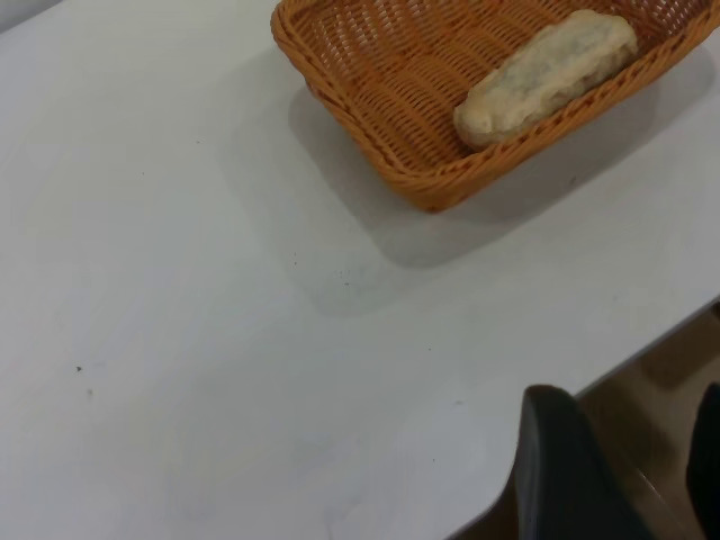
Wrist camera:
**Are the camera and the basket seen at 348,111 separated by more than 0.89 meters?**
No.

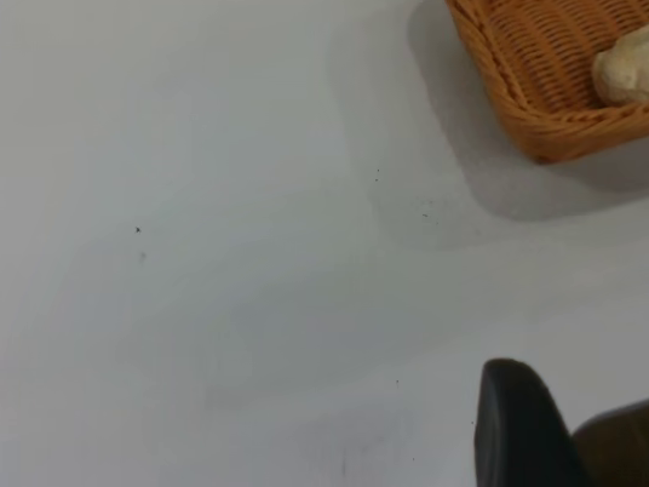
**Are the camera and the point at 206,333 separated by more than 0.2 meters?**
Yes.

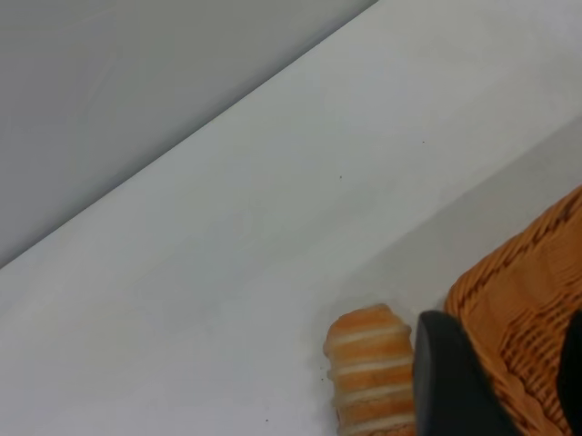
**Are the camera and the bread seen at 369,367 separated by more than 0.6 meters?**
No.

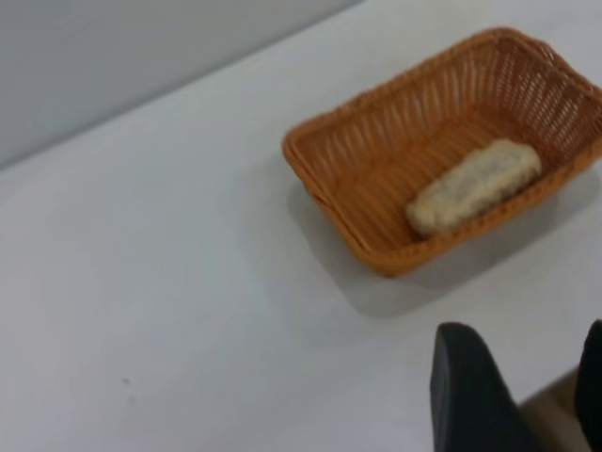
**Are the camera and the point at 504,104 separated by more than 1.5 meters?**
No.

